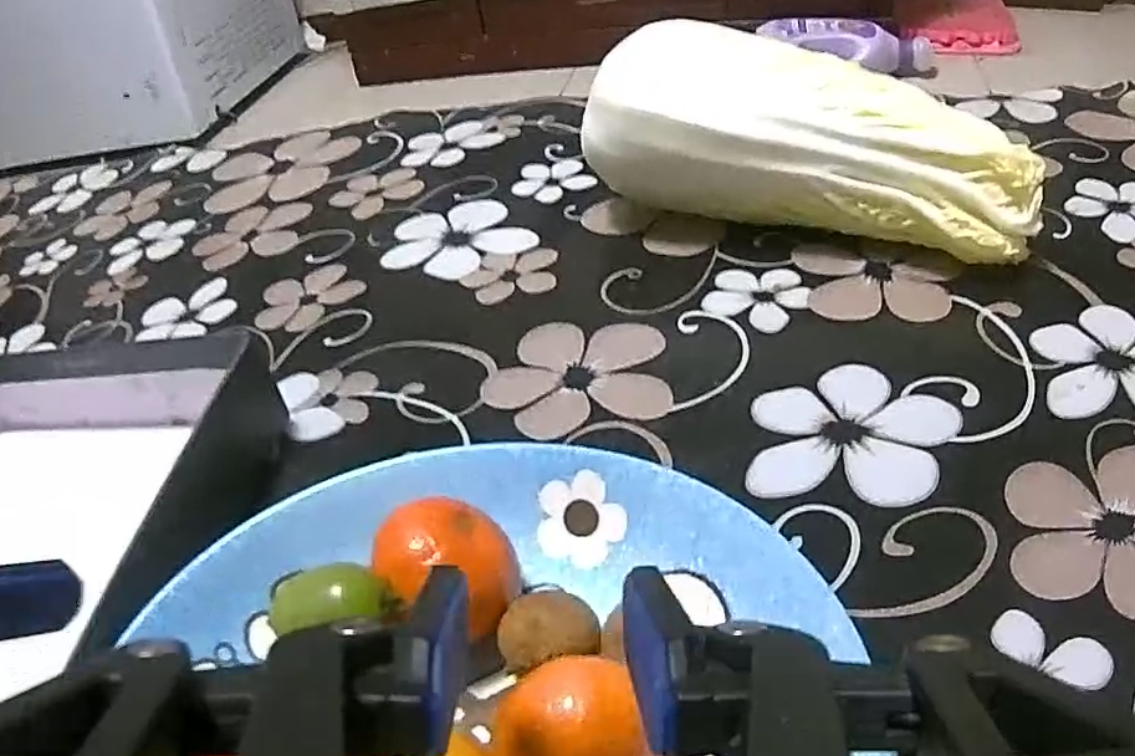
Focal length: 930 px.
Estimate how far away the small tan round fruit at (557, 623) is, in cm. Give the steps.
True size ≈ 2.6 cm
Opposite edges: (497, 640), (595, 614)
Apparent size = sqrt((595 - 497)^2 + (640 - 614)^2) = 101 px
Depth = focal length * true size / apparent size = 930 * 2.6 / 101 = 23.9 cm
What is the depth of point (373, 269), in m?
0.432
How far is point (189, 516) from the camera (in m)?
0.276
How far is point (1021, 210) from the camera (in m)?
0.328
